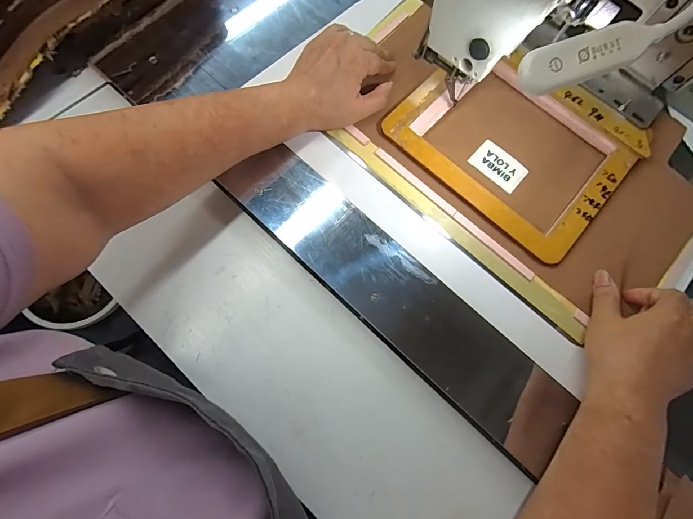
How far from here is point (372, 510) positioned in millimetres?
308

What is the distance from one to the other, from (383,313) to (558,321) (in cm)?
17.3

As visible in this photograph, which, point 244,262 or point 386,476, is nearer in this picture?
point 386,476

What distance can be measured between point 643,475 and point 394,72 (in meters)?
0.439

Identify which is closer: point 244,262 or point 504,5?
point 504,5

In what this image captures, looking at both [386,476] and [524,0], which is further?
[386,476]

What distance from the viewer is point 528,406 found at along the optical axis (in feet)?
1.180

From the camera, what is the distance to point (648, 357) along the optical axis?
28.1cm

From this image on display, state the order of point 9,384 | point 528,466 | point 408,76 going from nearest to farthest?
1. point 9,384
2. point 528,466
3. point 408,76

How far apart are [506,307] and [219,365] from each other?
0.282m

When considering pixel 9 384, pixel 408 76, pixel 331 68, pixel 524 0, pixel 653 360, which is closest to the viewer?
pixel 9 384

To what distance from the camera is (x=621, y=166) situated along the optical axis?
388mm

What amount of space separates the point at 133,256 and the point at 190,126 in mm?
156

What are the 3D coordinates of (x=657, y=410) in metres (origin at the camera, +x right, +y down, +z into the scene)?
(0.240, 0.117, 0.272)

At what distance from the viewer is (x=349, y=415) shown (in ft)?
1.068

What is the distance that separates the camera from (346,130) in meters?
0.391

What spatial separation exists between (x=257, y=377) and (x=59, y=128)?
0.249 m

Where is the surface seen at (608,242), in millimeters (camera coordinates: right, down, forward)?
(280, -18, 377)

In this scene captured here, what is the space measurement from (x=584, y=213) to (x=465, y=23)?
0.227m

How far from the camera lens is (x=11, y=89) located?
370mm

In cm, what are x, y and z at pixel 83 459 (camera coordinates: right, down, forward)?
(-13.7, 10.4, 18.4)

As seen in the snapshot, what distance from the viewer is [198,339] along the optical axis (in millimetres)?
338

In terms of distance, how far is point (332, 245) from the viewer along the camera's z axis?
0.357 meters
